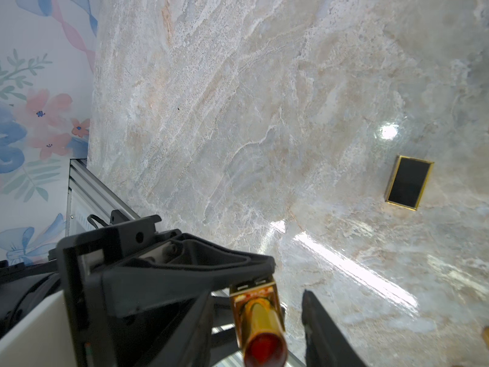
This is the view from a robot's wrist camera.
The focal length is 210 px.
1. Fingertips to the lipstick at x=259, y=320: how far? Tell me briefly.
1.5 cm away.
